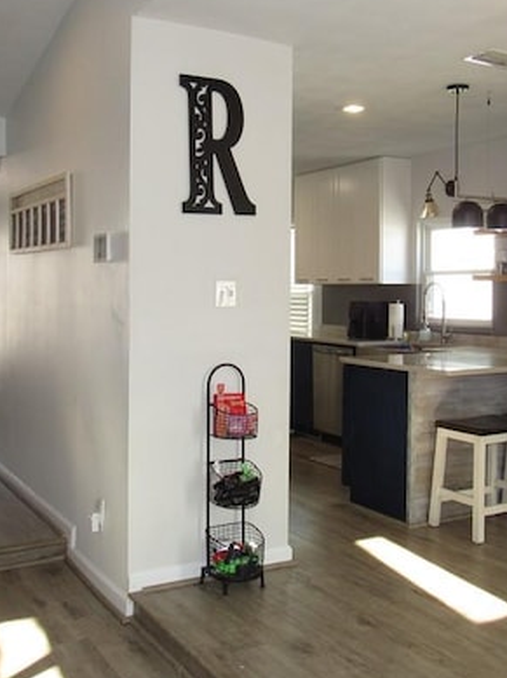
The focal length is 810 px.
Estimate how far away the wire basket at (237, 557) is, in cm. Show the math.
Opposite edges: (228, 521), (228, 585)
Physical size: about 26.2 cm
Size in the image = 585 - 521 = 64 px
Distance = focal length * physical size / size in the image = 810 * 26.2 / 64 = 331.6 cm
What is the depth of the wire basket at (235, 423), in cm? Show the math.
Opposite edges: (213, 421), (258, 421)
Physical size: about 18.3 cm
Size in the image = 258 - 213 = 45 px
Distance = focal length * physical size / size in the image = 810 * 18.3 / 45 = 329.4 cm
